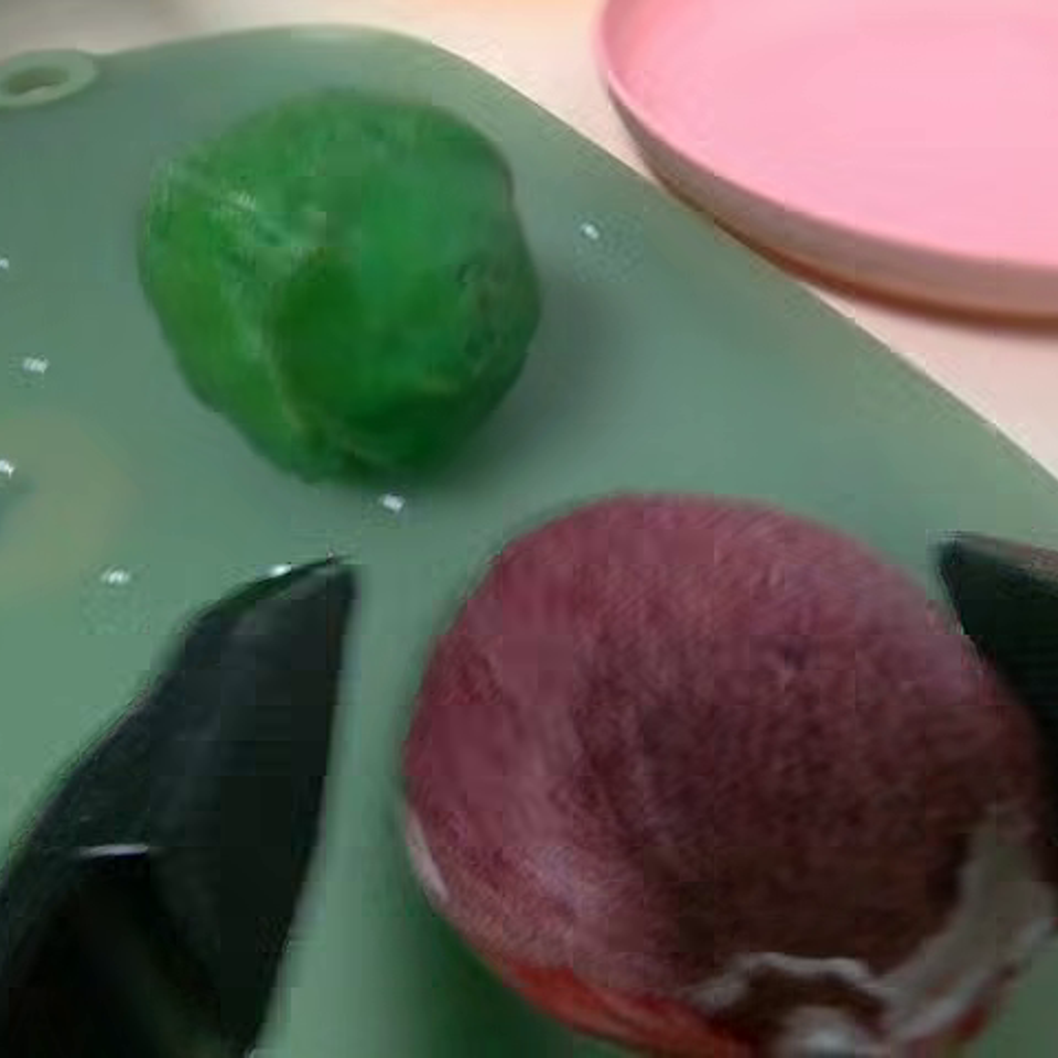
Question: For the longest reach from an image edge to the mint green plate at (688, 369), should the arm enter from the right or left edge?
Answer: Left

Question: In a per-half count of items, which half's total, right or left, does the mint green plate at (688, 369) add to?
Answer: Right

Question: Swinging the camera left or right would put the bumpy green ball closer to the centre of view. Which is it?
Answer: Left

